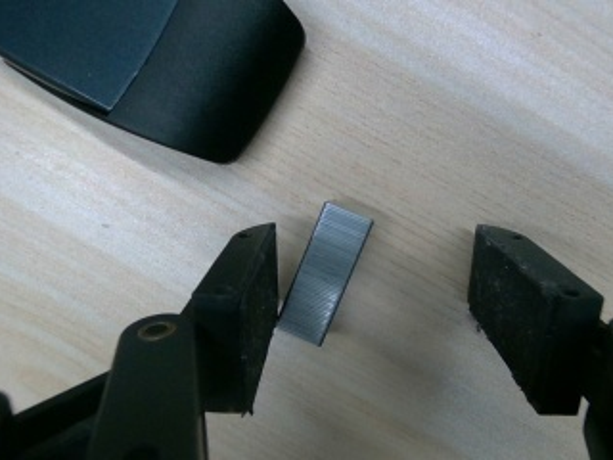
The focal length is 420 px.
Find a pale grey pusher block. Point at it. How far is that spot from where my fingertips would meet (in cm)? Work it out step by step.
Where the fingertips would meet: pixel (371, 254), depth ≈ 11.2 cm
Pale grey pusher block: pixel (340, 234), depth ≈ 9.8 cm
Forward = object depth − fingertip depth = 9.8 − 11.2 = -1.4 cm
Right of the fingertips ≈ -0.8 cm
Down from the fingertips ≈ -0.5 cm
Total distance = √(forward² + right² + down²) = √((-1.4)² + (-0.8)² + (-0.5)²) = 1.7 cm
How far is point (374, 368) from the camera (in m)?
0.113
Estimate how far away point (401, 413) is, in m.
0.114
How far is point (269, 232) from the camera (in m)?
0.084
